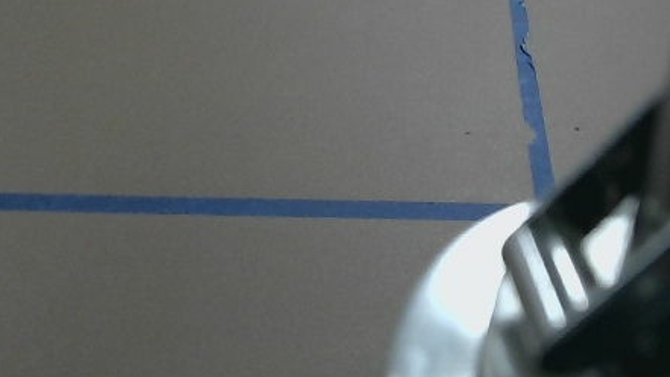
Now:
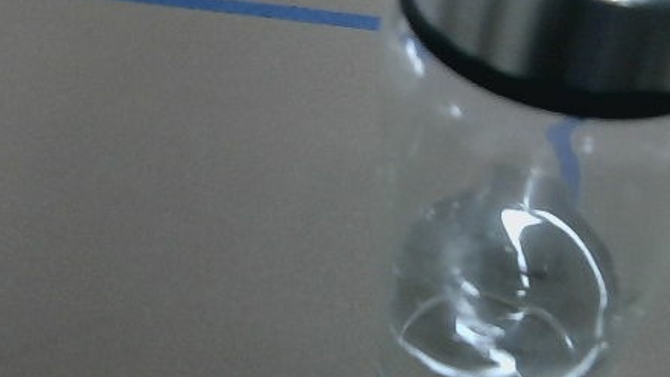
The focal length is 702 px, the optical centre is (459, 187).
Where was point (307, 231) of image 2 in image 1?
out of view
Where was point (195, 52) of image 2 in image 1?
[142, 270]
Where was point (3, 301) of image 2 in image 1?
out of view
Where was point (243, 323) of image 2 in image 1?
out of view
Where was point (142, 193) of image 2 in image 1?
out of view
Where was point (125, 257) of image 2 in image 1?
out of view
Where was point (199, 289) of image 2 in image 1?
out of view
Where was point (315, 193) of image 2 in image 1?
out of view
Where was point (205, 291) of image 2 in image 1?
out of view
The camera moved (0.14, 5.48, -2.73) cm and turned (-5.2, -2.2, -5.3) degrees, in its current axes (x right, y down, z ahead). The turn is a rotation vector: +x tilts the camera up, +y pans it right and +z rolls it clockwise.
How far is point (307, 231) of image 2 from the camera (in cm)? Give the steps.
Same point in image 1: out of view, so can't triangulate
Depth by eye ≈ 25.3 cm
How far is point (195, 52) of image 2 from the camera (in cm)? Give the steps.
Same point in image 1: (142, 270)
Lens distortion: small
Corrected for the turn = (142, 270) rotated by (5.2, 2.2, 5.3) degrees = (172, 177)
Disparity in y = 177 − 52 = 125 px
Pixels from centre = 177 − 187 = -10 px
Depth = (focal length × move down − pixels from centre × move ahead) ÷ disparity = (702 × 5.48 − (-10) × (-2.73)) ÷ 125 = (3846.96 − 27.3) ÷ 125 = 3819.66 ÷ 125 = 30.6 cm
